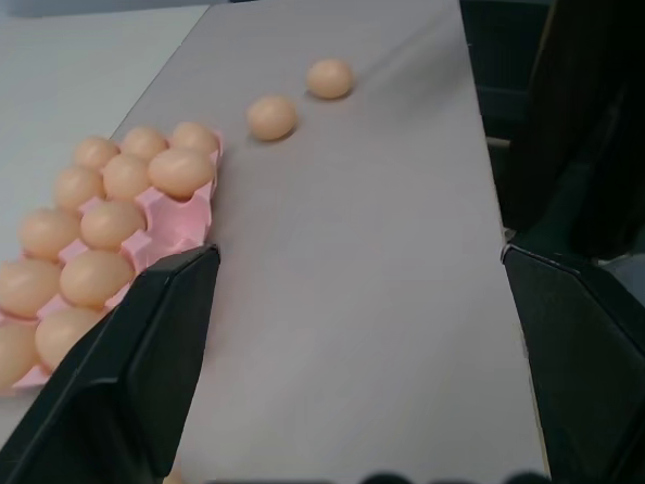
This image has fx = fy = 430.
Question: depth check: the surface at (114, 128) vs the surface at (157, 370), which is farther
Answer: surface at (114, 128)

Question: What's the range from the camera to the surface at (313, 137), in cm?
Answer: 39.6

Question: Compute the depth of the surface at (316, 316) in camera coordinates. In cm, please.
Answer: 27.1

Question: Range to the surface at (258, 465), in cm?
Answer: 21.7

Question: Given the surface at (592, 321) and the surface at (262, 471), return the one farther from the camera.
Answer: surface at (262, 471)

